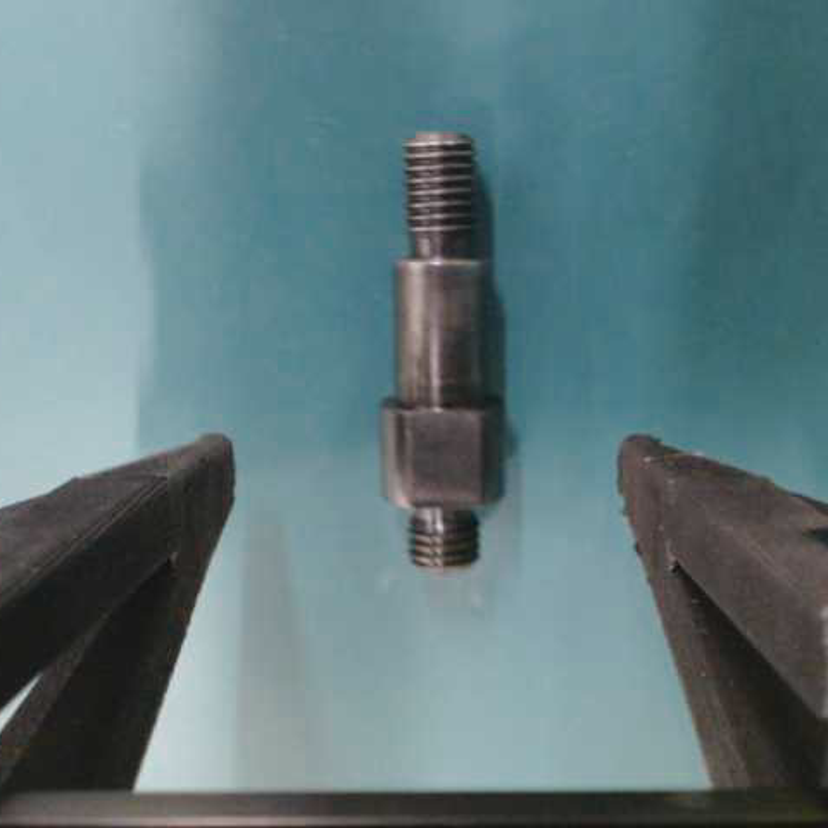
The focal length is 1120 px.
1. Length of the shaft? Report lengths in mm. Tell me briefly.
57 mm or so.
